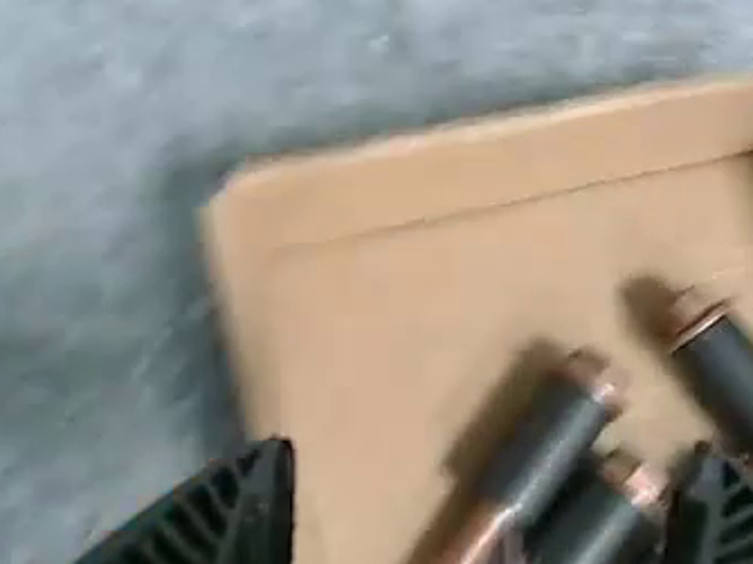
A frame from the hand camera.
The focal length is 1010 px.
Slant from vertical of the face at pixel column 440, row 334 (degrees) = 89
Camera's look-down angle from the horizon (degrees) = 71
